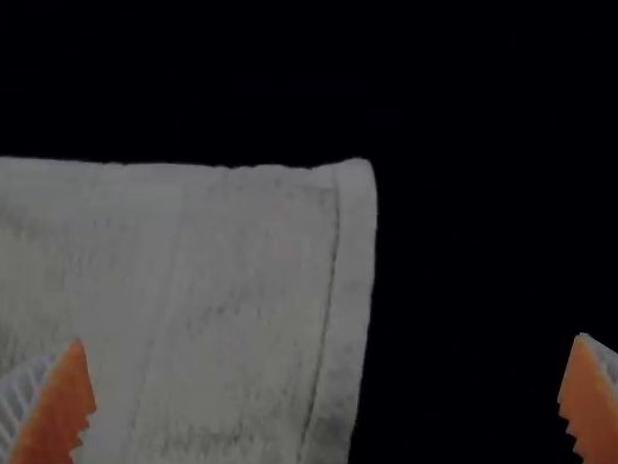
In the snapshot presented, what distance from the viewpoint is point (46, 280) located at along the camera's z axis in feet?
0.722

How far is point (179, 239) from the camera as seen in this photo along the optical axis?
0.228 meters

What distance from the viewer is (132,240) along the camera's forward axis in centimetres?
22.9

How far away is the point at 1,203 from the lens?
238 mm

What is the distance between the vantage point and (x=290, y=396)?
0.655 ft

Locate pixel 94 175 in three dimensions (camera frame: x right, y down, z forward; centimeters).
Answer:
(-8.4, -2.3, 24.5)

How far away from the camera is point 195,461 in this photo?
0.191 m

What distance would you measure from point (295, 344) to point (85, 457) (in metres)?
0.080

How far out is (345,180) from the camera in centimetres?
23.3

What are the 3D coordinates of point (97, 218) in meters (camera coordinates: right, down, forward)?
(-0.079, -0.005, 0.234)

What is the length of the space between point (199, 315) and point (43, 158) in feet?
0.346

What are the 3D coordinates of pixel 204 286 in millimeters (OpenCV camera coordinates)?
(-35, 18, 219)

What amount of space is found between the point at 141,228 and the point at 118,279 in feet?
0.070

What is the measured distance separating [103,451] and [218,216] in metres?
0.092

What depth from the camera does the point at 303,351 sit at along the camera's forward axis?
0.206 metres

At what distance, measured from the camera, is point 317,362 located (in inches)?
8.05

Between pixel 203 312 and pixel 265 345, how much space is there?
2.4cm
